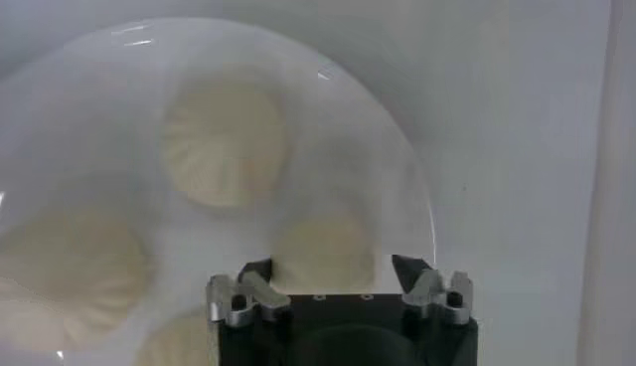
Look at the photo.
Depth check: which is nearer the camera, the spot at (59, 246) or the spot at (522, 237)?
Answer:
spot at (59, 246)
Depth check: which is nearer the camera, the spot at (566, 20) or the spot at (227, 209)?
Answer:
spot at (227, 209)
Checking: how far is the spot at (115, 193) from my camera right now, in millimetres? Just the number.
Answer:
205
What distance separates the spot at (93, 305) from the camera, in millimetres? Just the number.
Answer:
202
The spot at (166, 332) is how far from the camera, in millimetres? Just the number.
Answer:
214
